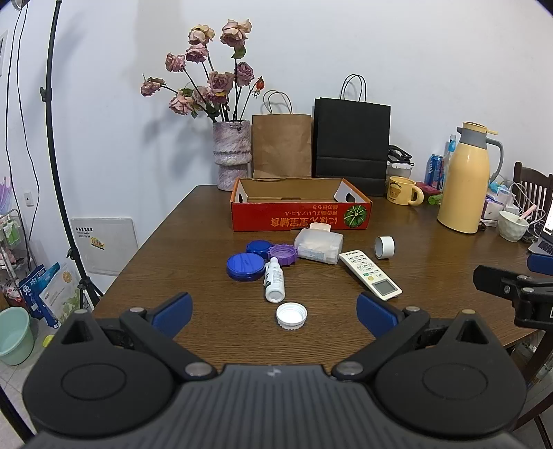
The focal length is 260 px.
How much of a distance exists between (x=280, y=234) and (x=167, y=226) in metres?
0.280

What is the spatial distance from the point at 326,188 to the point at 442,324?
725mm

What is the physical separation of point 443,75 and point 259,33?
746mm

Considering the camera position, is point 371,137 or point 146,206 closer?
point 371,137

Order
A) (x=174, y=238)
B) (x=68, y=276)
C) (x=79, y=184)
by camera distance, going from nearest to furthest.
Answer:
(x=174, y=238), (x=79, y=184), (x=68, y=276)

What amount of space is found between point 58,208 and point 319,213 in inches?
51.98

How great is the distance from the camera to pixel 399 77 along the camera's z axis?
770mm

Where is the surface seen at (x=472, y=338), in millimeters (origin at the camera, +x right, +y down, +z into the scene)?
(75, 41, 70)

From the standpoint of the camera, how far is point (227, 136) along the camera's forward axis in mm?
773

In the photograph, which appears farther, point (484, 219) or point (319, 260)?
point (484, 219)

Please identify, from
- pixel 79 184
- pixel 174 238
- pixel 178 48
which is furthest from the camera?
pixel 79 184

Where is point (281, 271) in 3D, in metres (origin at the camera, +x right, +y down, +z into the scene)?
(0.009, 0.065, 0.407)

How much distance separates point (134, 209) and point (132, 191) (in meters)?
0.085

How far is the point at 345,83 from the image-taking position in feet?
2.613

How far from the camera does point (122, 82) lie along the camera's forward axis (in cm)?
77.5

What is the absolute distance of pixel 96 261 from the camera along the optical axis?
1.132m

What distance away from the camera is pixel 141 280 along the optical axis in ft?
1.326

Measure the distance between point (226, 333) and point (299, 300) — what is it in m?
0.121

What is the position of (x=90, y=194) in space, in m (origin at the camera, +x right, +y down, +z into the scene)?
(-0.872, -0.169, 0.984)

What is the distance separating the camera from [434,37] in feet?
2.195

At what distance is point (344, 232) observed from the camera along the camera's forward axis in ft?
1.939

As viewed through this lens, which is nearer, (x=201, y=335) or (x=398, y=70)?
(x=201, y=335)

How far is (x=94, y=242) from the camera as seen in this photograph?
42.52 inches
